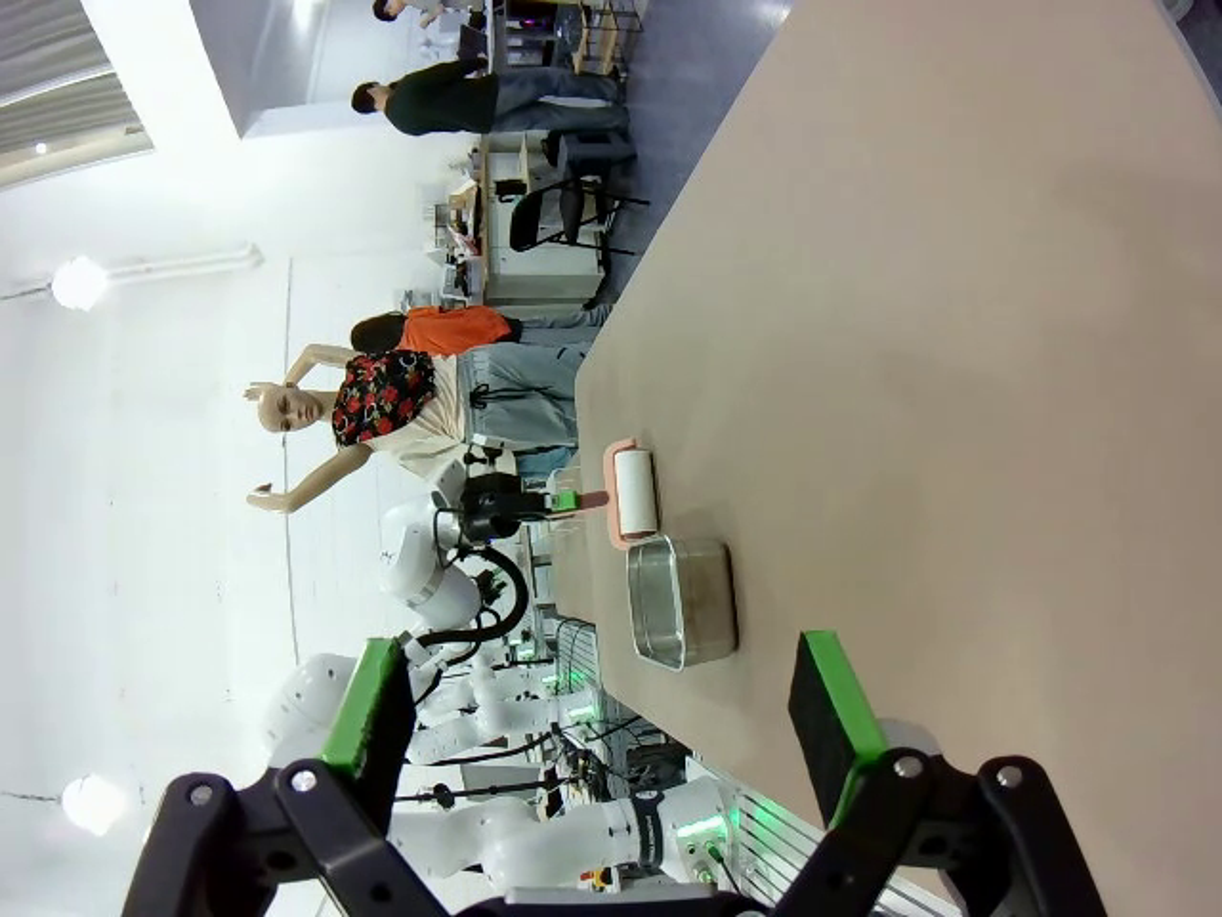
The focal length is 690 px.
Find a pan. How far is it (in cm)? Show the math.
Location: (682, 598)
Opposite edges: (676, 538), (688, 666)
Apparent size = √((688 − 676)² + (666 − 538)²) = 129 px
Physical size ≈ 11.4 cm
Depth = focal length × physical size ÷ apparent size = 690 × 11.4 ÷ 129 = 61.0 cm
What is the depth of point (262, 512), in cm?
441.1
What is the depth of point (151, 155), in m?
3.39
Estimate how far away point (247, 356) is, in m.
4.49
